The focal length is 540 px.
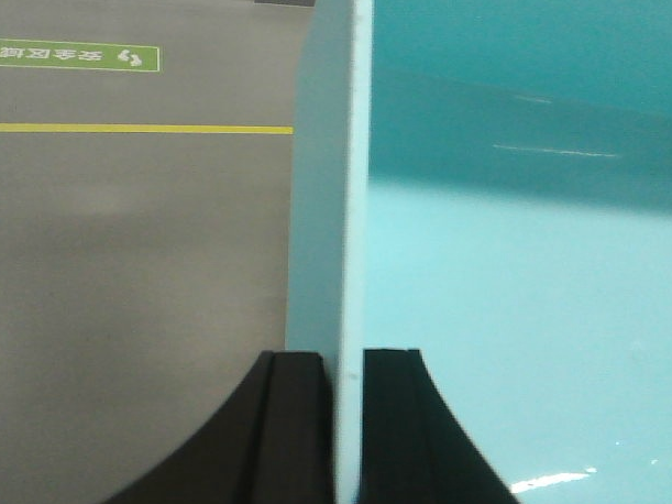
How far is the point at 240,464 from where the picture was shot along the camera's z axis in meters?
0.076

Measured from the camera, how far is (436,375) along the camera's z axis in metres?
0.238

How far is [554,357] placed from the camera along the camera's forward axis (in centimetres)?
27.2

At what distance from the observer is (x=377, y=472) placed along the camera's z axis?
7.8 cm

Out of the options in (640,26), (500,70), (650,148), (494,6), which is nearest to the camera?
(494,6)

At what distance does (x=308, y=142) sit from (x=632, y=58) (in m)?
0.258

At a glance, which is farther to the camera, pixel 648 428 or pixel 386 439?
pixel 648 428

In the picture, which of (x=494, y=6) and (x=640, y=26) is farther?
(x=640, y=26)

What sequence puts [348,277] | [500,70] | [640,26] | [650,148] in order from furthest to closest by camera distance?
1. [650,148]
2. [500,70]
3. [640,26]
4. [348,277]

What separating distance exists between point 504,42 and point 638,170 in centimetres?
34.7

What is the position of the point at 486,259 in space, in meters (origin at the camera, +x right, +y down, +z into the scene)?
(0.080, 0.004, 0.289)

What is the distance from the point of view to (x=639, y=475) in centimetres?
25.6

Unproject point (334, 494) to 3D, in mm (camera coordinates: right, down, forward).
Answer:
(0, 36, 83)

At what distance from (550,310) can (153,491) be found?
25.8 centimetres

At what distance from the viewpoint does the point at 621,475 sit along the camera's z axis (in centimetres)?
25.1

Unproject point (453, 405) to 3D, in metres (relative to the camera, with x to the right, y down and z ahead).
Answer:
(0.048, 0.063, 0.229)

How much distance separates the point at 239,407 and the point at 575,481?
0.200m

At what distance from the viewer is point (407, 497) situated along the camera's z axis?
7.3 centimetres

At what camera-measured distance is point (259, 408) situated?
91 mm

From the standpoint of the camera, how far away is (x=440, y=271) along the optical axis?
0.269m

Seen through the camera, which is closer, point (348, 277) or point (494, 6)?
point (348, 277)

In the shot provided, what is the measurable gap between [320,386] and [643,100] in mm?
568

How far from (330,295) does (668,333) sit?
0.310m
